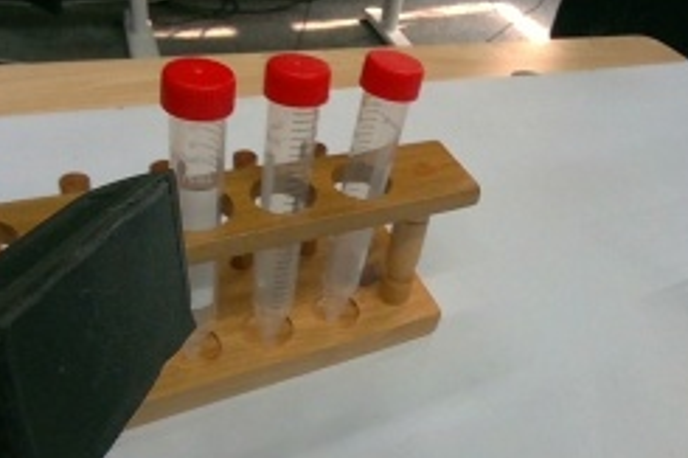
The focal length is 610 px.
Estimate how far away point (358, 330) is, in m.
0.261
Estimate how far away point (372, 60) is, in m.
0.205
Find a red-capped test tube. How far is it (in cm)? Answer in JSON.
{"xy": [391, 71], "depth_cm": 20.2}
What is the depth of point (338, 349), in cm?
25.6
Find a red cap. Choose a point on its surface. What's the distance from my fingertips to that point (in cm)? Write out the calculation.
Where the fingertips would meet: pixel (478, 212), depth ≈ 11.4 cm
Red cap: pixel (197, 80), depth ≈ 17.4 cm
Forward = object depth - fingertip depth = 17.4 - 11.4 = 6.0 cm
Right of the fingertips ≈ -7.5 cm
Down from the fingertips ≈ -3.4 cm
Total distance = sqrt(forward^2 + right^2 + down^2) = sqrt(6.0^2 + (-7.5)^2 + (-3.4)^2) = 10.2 cm
